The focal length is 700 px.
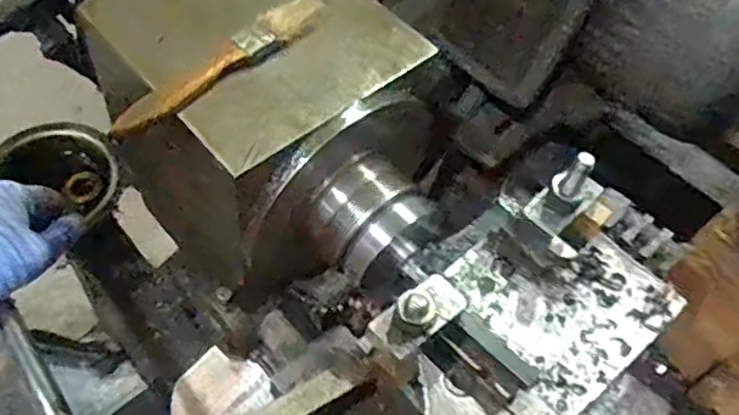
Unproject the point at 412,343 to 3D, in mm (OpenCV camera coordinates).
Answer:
(22, 73, 387)

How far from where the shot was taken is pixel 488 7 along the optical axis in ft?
2.060

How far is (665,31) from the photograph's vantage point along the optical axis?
0.558 meters

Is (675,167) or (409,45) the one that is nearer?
(409,45)

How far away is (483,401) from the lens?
41.6 cm

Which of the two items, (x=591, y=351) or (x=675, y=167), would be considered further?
(x=675, y=167)

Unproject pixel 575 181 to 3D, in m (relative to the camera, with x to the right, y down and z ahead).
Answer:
(0.120, -0.016, 0.432)

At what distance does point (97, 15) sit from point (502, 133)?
0.393 meters

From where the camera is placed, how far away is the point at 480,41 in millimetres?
636

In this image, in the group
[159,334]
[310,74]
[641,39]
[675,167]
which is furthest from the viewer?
[675,167]

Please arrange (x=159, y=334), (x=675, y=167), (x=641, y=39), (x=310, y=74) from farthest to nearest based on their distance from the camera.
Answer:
(x=675, y=167) → (x=159, y=334) → (x=641, y=39) → (x=310, y=74)

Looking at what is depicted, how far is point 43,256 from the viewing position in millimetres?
470

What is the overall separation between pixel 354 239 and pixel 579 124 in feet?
1.175

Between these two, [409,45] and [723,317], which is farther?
[723,317]

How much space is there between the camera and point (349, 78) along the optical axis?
411mm

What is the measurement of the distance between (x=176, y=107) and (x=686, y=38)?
38.9 centimetres

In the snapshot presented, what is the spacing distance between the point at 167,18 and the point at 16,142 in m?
0.318

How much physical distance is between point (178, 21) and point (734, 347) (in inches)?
18.77

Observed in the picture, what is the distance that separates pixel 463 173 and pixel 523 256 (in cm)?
22.2

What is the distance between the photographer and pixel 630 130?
2.699ft

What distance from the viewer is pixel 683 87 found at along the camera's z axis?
1.865 feet

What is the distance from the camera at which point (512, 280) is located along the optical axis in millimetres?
463

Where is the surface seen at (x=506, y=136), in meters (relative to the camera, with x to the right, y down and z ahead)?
(0.125, -0.067, 0.676)
